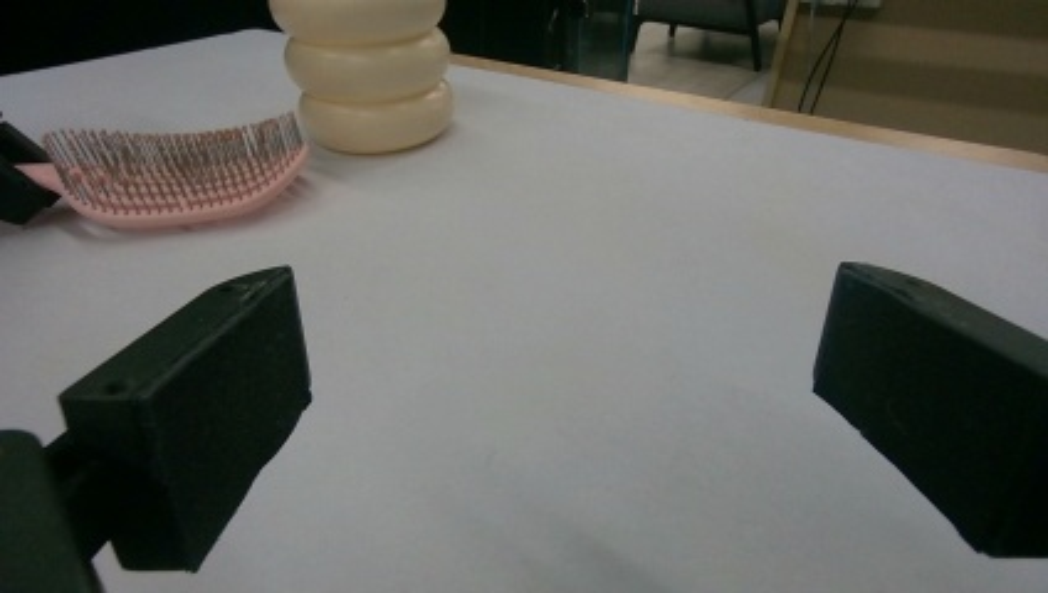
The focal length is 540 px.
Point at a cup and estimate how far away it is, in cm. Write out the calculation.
Pixel: (364, 75)
Endpoints: (290, 76), (446, 76)
Size in pixels = 446 - 290 = 156 px
Physical size ≈ 9.4 cm
Depth = focal length * physical size / size in pixels = 540 * 9.4 / 156 = 32.5 cm
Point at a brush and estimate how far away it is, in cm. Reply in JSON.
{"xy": [174, 179], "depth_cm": 27.9}
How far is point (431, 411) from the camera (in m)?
0.17
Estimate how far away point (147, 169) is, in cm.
28.1
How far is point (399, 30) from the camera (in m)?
0.31
